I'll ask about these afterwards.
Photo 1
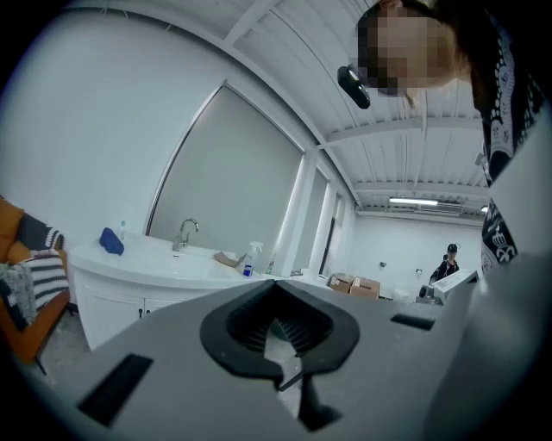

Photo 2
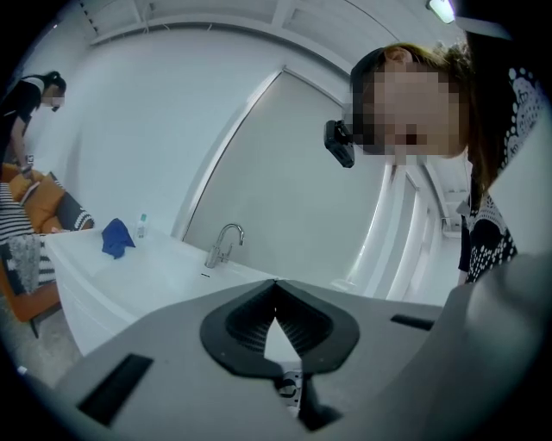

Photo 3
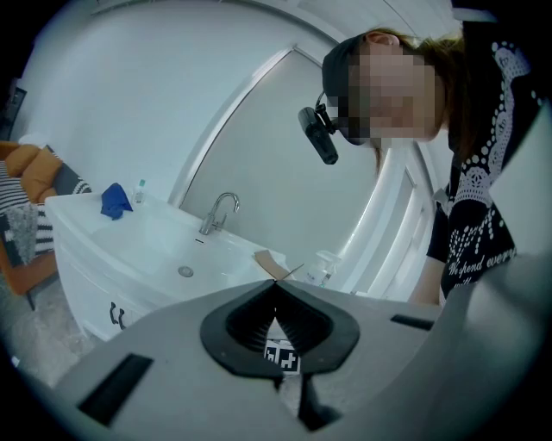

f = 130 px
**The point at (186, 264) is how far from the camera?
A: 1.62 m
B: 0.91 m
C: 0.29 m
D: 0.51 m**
D

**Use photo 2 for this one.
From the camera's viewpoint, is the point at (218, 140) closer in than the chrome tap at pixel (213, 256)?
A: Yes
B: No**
B

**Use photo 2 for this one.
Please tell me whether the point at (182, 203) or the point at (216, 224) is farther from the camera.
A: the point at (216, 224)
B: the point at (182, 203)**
A

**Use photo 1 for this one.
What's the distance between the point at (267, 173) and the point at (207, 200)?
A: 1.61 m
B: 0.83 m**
B

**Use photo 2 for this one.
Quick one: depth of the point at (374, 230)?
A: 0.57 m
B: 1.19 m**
B

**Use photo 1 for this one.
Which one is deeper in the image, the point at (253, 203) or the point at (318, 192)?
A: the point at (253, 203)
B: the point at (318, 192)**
B

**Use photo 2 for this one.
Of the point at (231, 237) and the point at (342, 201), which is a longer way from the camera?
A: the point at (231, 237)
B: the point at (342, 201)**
B

